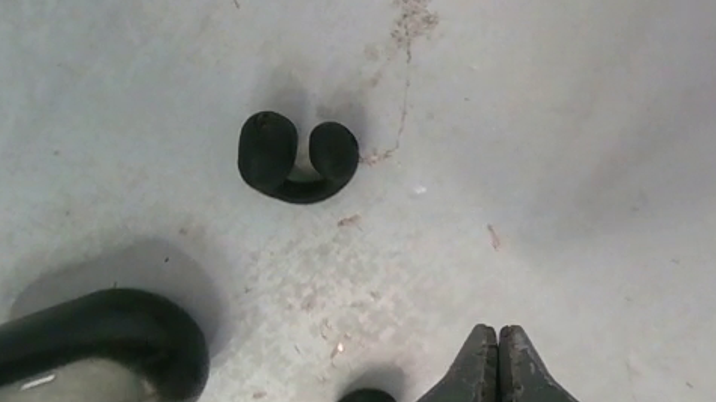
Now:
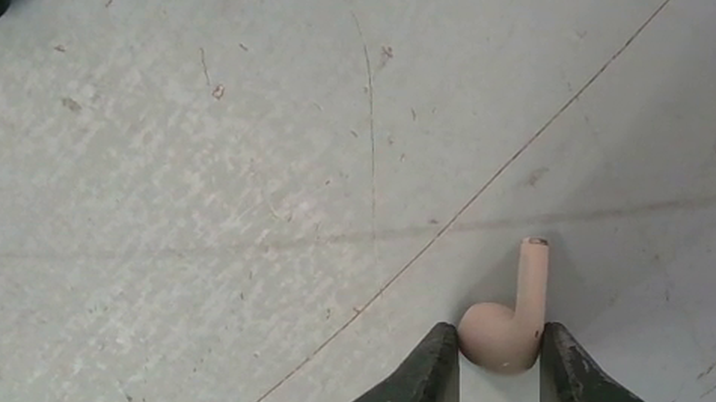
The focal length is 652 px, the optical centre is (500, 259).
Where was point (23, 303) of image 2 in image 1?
out of view
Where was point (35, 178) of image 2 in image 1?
out of view
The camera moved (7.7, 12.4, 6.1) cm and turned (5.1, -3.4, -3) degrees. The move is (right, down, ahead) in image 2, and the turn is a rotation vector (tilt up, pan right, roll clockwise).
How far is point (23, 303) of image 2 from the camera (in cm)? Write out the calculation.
Match in image 1: out of view, so can't triangulate
Depth ≈ 15.7 cm
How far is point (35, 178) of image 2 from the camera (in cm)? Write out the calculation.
Match in image 1: out of view, so can't triangulate
Depth ≈ 14.5 cm
